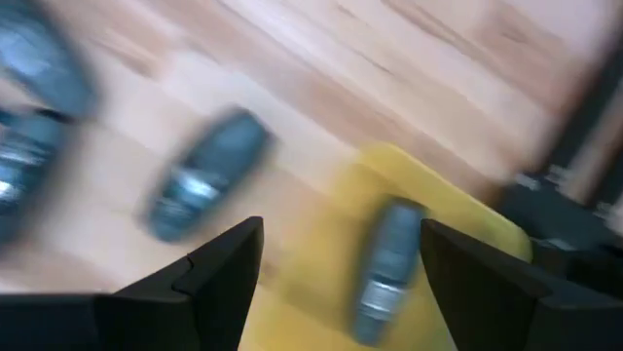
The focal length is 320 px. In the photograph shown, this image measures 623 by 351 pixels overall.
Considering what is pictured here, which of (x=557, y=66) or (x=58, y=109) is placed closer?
(x=58, y=109)

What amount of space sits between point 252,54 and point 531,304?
9.17 inches

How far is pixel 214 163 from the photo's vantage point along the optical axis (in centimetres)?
20.9

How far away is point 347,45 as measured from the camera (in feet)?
0.809

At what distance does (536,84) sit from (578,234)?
12.5 cm

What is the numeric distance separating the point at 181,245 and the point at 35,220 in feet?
0.343

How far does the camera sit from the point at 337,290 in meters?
0.250

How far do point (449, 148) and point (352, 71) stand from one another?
0.326 feet

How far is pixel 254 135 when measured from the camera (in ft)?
0.698

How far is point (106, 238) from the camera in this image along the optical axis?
233 millimetres

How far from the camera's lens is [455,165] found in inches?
10.11

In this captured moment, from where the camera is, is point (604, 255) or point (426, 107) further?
point (426, 107)

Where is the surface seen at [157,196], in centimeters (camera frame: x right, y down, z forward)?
(-10.9, 1.4, 22.1)

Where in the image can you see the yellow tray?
(458, 209)

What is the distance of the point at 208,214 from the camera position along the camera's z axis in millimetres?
222

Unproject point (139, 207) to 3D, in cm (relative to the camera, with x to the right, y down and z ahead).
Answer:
(-12.8, 2.3, 23.5)

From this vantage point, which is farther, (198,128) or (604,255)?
(198,128)

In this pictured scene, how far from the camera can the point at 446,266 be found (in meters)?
0.088
